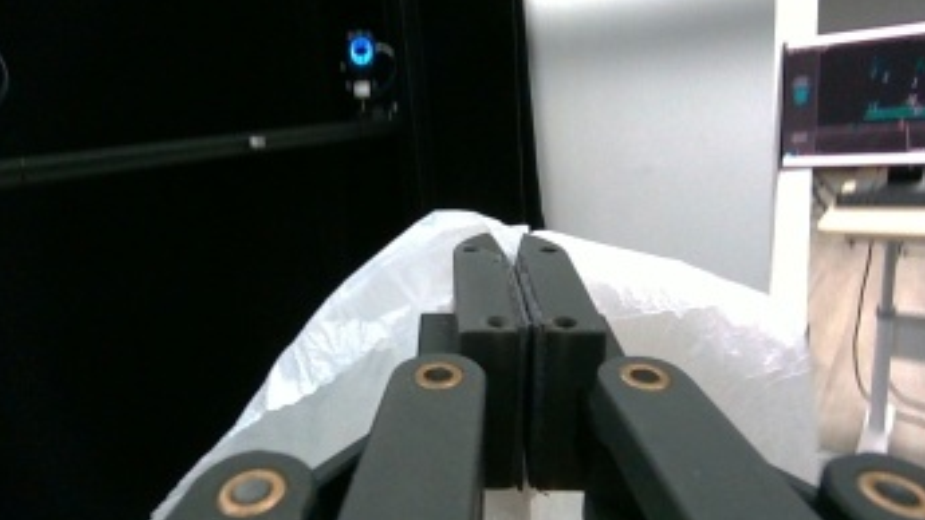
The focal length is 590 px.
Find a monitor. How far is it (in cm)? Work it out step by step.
Pixel: (899, 95)
Edge pixels: (899, 26), (904, 163)
Size in pixels = sqrt((904 - 899)^2 + (163 - 26)^2) = 137 px
True size: about 34.7 cm
Depth = focal length * true size / size in pixels = 590 * 34.7 / 137 = 149.4 cm
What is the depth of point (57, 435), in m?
1.10
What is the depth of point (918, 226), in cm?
126.7
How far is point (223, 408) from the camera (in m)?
1.36
